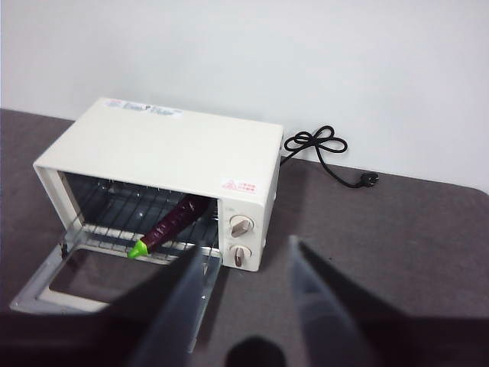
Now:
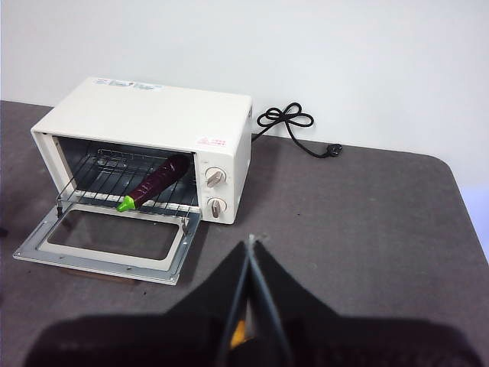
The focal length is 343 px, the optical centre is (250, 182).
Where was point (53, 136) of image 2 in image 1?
[59, 171]
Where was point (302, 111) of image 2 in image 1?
[335, 135]
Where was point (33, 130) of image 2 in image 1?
[35, 165]
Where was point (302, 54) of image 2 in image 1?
[340, 75]
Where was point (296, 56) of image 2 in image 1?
[333, 77]
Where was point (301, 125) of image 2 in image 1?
[333, 151]
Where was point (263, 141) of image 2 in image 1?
[289, 164]
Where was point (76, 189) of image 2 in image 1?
[83, 223]
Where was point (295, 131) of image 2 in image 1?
[325, 155]
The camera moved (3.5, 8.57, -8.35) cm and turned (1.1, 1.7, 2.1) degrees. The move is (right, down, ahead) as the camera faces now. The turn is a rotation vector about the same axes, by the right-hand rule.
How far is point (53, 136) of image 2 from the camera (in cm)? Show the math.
Same point in image 1: (59, 171)
Lens distortion: small
Corrected for the turn = (59, 171) rotated by (-1.1, -1.7, -2.1) degrees = (45, 185)
Parallax in y = 185 - 136 = 49 px
Pixels from centre = 185 - 182 = 3 px
Depth = (focal length × move down - pixels from centre × move ahead) / parallax = (343 × 8.57 - 3 × (-8.35)) / 49 = (2939.51 - (-25.05)) / 49 = 2964.56 / 49 = 60.5 cm
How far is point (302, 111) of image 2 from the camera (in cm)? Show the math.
Same point in image 1: (335, 135)
Lens distortion: small
Corrected for the turn = (335, 135) rotated by (-1.1, -1.7, -2.1) degrees = (322, 139)
Parallax in y = 139 - 111 = 28 px
Pixels from centre = 139 - 182 = -43 px
Depth = (focal length × move down - pixels from centre × move ahead) / parallax = (343 × 8.57 - (-43) × (-8.35)) / 28 = (2939.51 - 359.05) / 28 = 2580.46 / 28 = 92.2 cm
